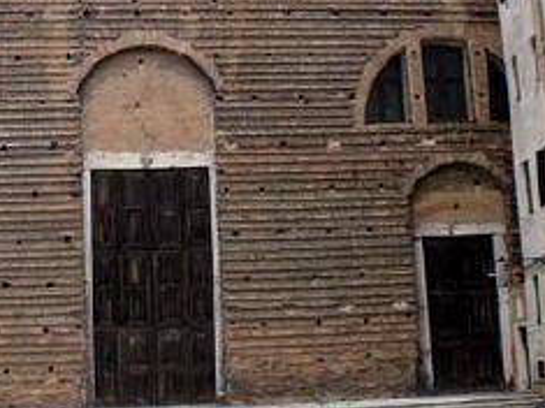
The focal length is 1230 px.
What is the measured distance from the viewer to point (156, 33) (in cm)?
2406

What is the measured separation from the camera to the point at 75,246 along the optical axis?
913 inches

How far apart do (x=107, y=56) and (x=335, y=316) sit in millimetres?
6664

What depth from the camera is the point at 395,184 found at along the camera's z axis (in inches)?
960

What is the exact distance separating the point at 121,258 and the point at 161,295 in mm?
1031

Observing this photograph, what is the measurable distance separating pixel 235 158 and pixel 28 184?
4.02 metres

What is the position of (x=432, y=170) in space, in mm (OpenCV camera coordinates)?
(3109, -679, 24574)

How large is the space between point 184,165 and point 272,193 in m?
1.79

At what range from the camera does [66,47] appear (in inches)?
938

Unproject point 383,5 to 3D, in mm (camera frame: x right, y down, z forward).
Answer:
(2253, -4031, 25089)

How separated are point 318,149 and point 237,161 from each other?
1622mm

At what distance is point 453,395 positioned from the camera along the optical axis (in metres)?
23.5

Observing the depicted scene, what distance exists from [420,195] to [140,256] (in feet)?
18.5

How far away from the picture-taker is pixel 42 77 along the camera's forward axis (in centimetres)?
2365

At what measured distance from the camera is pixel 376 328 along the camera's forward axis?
2392 centimetres

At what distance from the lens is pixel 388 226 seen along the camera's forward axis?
2425 centimetres

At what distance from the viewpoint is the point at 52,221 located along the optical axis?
23168mm

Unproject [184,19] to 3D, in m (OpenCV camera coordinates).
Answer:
(-1.74, -3.67, 24.25)
